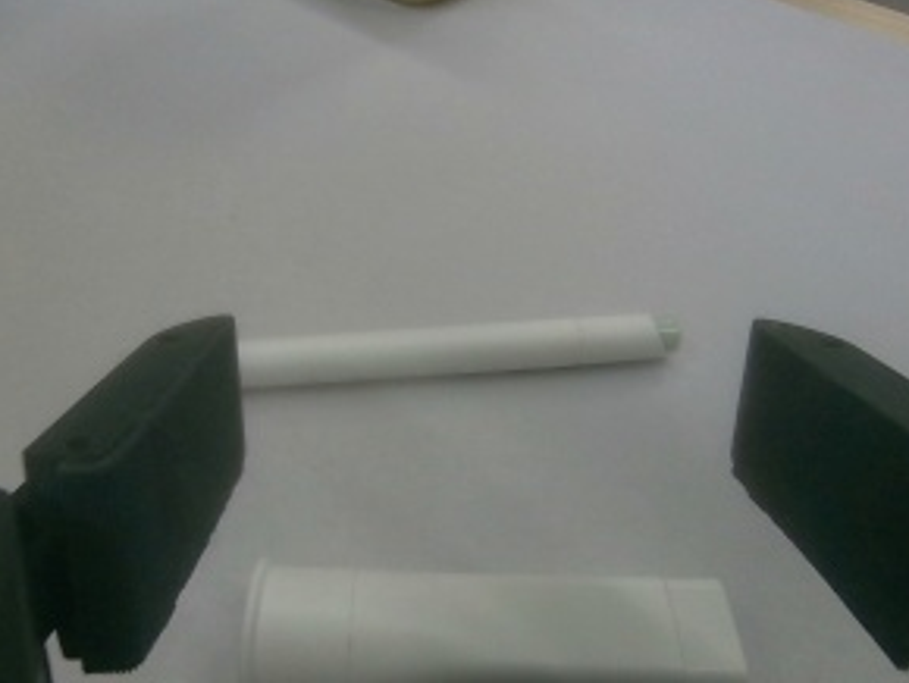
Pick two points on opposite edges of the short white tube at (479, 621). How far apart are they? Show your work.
True size ≈ 8.7 cm
Endpoints: (246, 621), (731, 621)
Size in pixels = 731 - 246 = 485 px
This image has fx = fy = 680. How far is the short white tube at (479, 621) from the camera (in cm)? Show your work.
Distance = focal length · true size / size in pixels = 680 · 8.7 / 485 = 12.2 cm
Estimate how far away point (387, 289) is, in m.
0.20
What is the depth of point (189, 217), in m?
0.22
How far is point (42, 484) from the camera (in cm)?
6.3
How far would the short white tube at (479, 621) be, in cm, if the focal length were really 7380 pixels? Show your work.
Distance = focal length · true size / size in pixels = 7380 · 8.7 / 485 = 132.4 cm
